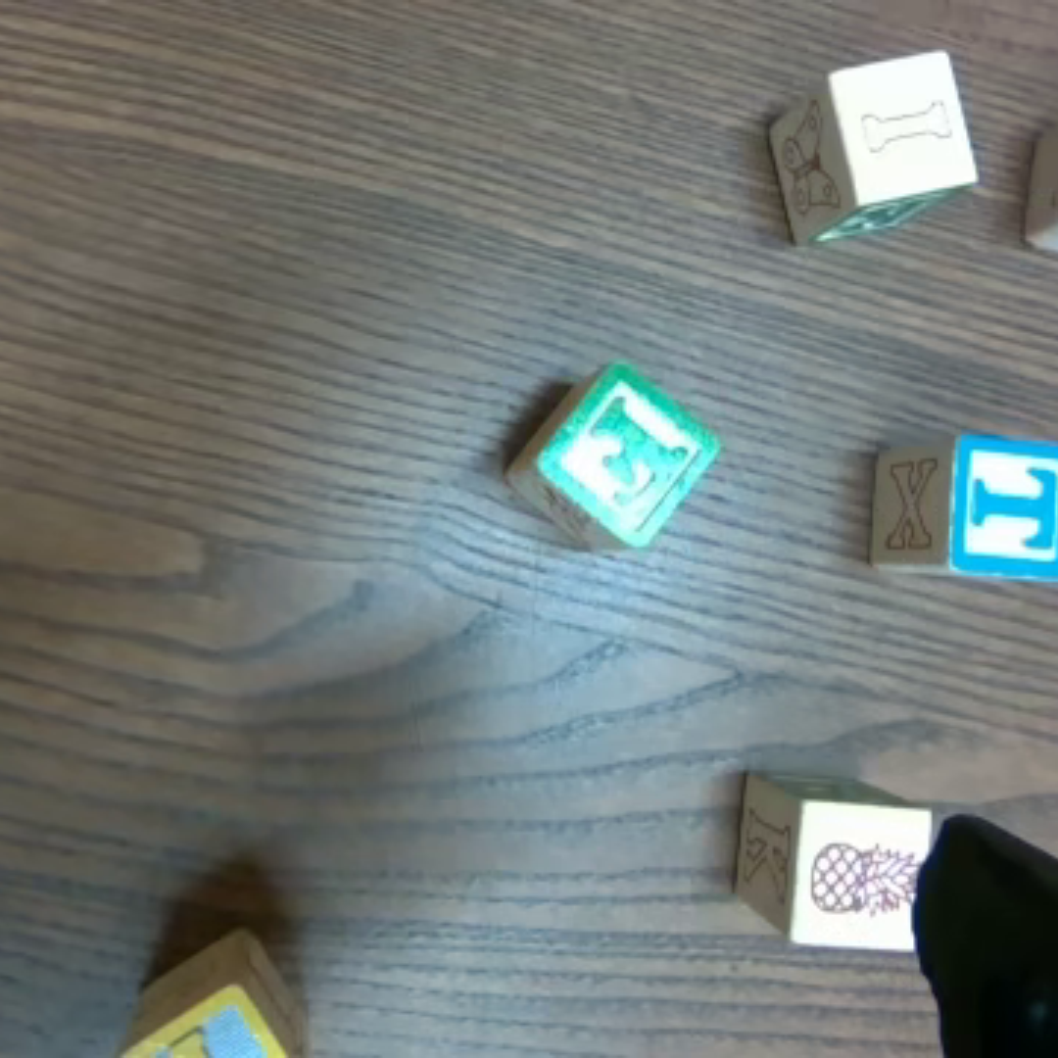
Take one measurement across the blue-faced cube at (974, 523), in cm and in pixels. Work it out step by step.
True span ≈ 3.1 cm
Edges: (971, 574), (981, 437)
Span in the image = sqrt((981 - 971)^2 + (574 - 437)^2) = 137 px
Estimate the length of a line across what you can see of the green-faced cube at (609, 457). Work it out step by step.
True span ≈ 3.3 cm
Edges: (553, 412), (674, 509)
Span in the image = sqrt((674 - 553)^2 + (509 - 412)^2) = 155 px
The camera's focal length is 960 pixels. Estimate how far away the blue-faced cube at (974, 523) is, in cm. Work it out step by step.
Distance from the camera = focal length * true span / span in the image = 960 * 3.1 / 137 = 21.7 cm
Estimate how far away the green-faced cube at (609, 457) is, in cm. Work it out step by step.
Distance from the camera = focal length * true span / span in the image = 960 * 3.3 / 155 = 20.4 cm
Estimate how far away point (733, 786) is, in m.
0.233
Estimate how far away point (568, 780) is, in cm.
22.8
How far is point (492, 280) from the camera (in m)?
0.232
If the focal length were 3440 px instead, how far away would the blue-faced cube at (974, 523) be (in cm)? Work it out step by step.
Distance from the camera = focal length * true span / span in the image = 3440 * 3.1 / 137 = 77.8 cm
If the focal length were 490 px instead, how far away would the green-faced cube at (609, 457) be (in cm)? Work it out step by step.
Distance from the camera = focal length * true span / span in the image = 490 * 3.3 / 155 = 10.4 cm
